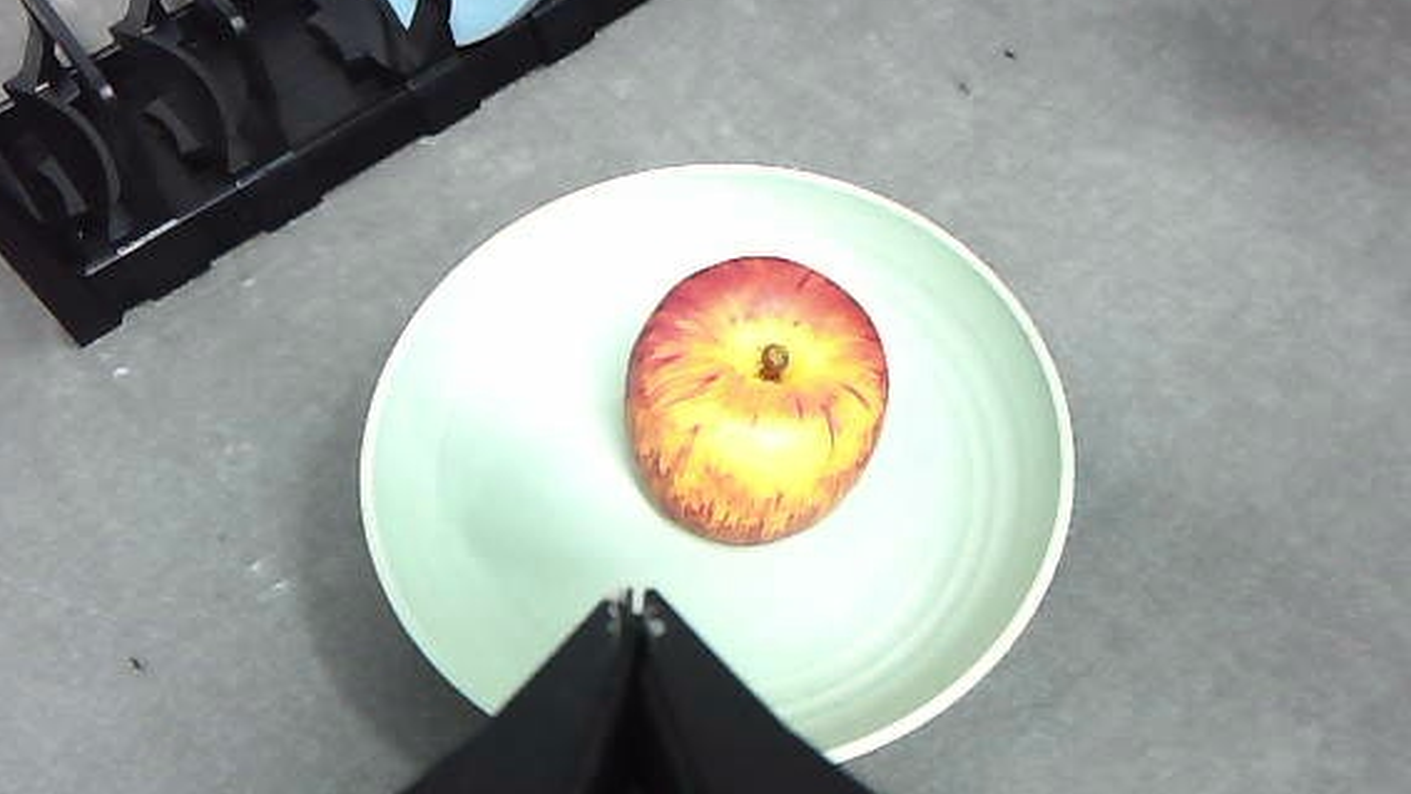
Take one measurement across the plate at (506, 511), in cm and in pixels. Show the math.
Physical size ≈ 20.0 cm
Edge pixels: (372, 404), (1070, 499)
Apparent size = √((1070 − 372)² + (499 − 404)²) = 704 px
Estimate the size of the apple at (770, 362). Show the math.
Physical size ≈ 8.2 cm
Edge pixels: (689, 525), (816, 271)
Apparent size = √((816 − 689)² + (525 − 271)²) = 284 px
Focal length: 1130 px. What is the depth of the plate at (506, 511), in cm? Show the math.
Depth = focal length × physical size ÷ apparent size = 1130 × 20.0 ÷ 704 = 32.1 cm
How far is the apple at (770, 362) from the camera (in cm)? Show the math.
Depth = focal length × physical size ÷ apparent size = 1130 × 8.2 ÷ 284 = 32.6 cm
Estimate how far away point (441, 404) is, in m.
0.350
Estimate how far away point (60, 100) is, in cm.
42.4
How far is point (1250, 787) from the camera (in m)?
0.280
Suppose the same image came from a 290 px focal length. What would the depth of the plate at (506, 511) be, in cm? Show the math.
Depth = focal length × physical size ÷ apparent size = 290 × 20.0 ÷ 704 = 8.2 cm
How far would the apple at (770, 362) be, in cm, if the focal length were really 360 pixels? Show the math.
Depth = focal length × physical size ÷ apparent size = 360 × 8.2 ÷ 284 = 10.4 cm
